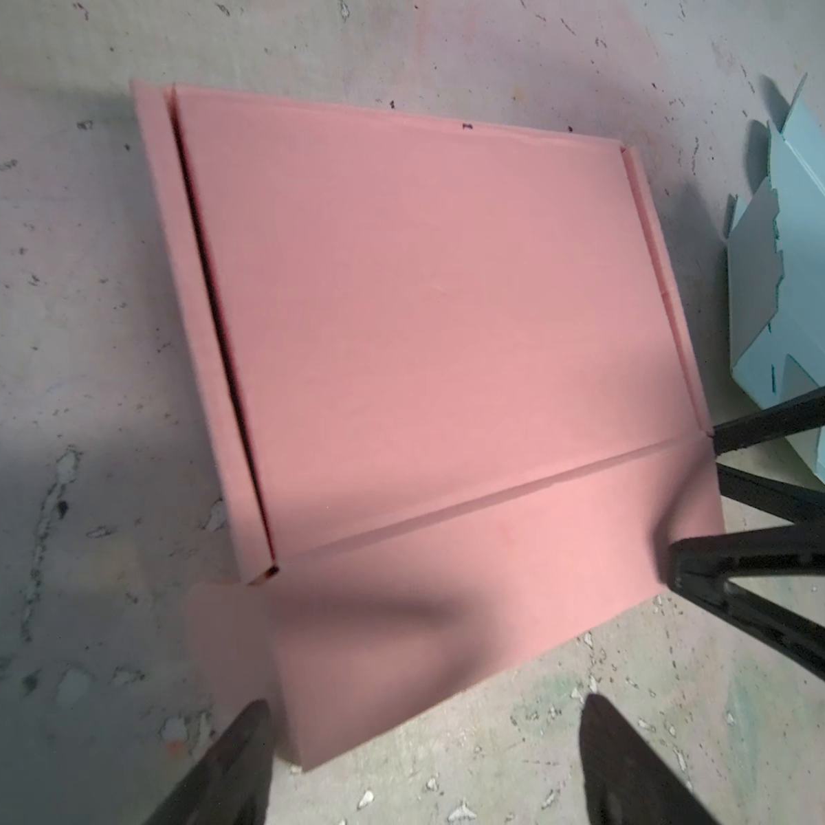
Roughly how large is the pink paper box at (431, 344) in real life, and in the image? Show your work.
Actual size ≈ 14.3 cm
Edge pixels: (408, 114), (466, 686)
Size in pixels = √((466 − 408)² + (686 − 114)²) = 575 px
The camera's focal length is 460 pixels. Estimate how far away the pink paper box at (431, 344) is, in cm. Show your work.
Distance from the camera = focal length × actual size ÷ size in pixels = 460 × 14.3 ÷ 575 = 11.4 cm
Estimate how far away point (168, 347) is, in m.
0.132
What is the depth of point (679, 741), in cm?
20.5
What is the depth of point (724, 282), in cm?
28.4
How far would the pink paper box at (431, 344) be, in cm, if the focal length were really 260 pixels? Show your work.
Distance from the camera = focal length × actual size ÷ size in pixels = 260 × 14.3 ÷ 575 = 6.5 cm
